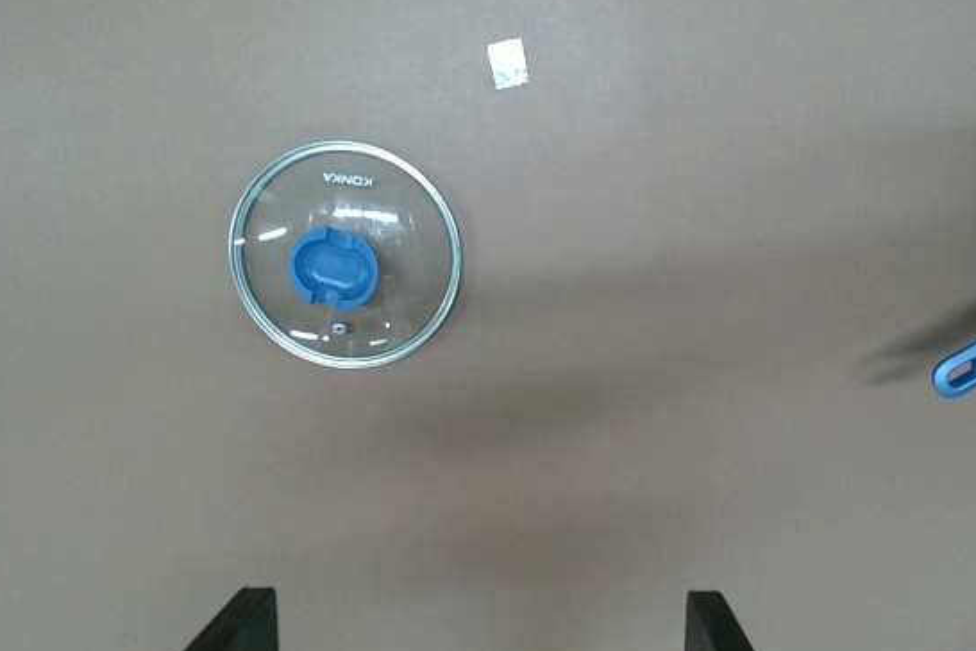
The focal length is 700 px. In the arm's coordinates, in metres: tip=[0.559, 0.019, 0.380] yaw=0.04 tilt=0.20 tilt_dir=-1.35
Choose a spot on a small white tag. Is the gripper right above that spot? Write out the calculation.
Small white tag: at (510, 65)
Going straight down, the gripper lands at: (496, 277)
Gap right in the image ≈ 0.016 m
Gap up in the image ≈ 0.154 m
Image right, in the arm's axes = (cos(yaw), sin(yaw)) = (cos(0.04), sin(0.04)) = (0.999, 0.040)
Image up, in the arm's axes = (-sin(yaw), cos(yaw)) = (-0.040, 0.999)
Move = gap right · image right + gap up · image up = 0.016 · (0.999, 0.040) + 0.154 · (-0.040, 0.999) = (0.010, 0.154) m
New position = tip + move = (0.559, 0.019) + (0.010, 0.154) = (0.569, 0.173) m
Distance to move = √(0.010² + 0.154²) = 0.154 m
Lined up (within 0.02 m)? 0.154 ≥ 0.02, so no
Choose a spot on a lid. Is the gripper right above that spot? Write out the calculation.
Lid: at (345, 256)
Going straight down, the gripper lands at: (496, 277)
Gap right in the image ≈ -0.104 m
Gap up in the image ≈ 0.026 m
Image right, in the arm's axes = (cos(yaw), sin(yaw)) = (cos(0.04), sin(0.04)) = (0.999, 0.040)
Image up, in the arm's axes = (-sin(yaw), cos(yaw)) = (-0.040, 0.999)
Move = gap right · image right + gap up · image up = -0.104 · (0.999, 0.040) + 0.026 · (-0.040, 0.999) = (-0.105, 0.022) m
New position = tip + move = (0.559, 0.019) + (-0.105, 0.022) = (0.454, 0.041) m
Distance to move = √((-0.105)² + 0.022²) = 0.107 m
Lined up (within 0.02 m)? 0.107 ≥ 0.02, so no
